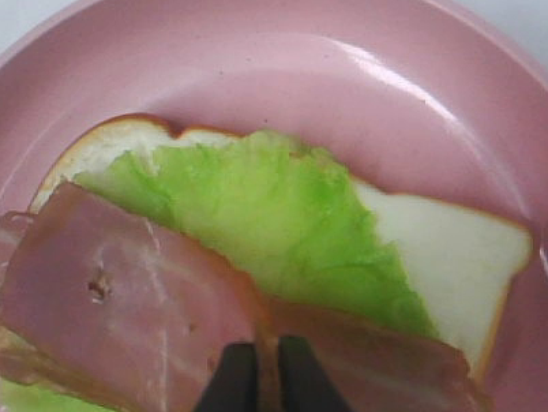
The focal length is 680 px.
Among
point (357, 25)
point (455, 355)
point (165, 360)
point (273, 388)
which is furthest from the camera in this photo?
point (357, 25)

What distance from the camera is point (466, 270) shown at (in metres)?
0.17

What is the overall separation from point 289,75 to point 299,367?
118 mm

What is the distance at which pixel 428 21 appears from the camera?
0.18 metres

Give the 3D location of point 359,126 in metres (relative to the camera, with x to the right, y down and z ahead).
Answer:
(0.025, -0.023, 0.200)

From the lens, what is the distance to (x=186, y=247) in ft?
0.51

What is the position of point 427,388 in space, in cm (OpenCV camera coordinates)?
(3.6, 4.3, 16.3)

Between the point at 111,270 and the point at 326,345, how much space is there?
0.06 metres

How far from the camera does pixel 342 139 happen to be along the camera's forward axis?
20.1cm

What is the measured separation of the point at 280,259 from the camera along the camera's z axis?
17.6 cm

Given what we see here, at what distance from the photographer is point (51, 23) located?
19.2 centimetres

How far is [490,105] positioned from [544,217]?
3.3 centimetres

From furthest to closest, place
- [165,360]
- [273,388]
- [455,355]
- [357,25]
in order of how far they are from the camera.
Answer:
[357,25]
[455,355]
[165,360]
[273,388]

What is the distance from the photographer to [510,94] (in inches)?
6.99

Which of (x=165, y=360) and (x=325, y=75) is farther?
(x=325, y=75)

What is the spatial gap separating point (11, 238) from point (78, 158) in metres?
0.03

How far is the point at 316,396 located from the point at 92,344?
0.257ft

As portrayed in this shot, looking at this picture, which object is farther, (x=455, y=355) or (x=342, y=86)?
(x=342, y=86)

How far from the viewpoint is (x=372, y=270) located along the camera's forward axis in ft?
0.57

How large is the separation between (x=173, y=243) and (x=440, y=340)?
0.232ft

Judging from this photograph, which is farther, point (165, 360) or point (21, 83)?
point (21, 83)

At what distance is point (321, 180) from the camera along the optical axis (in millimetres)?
179

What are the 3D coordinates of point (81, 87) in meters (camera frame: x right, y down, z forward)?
(-0.058, -0.035, 0.204)
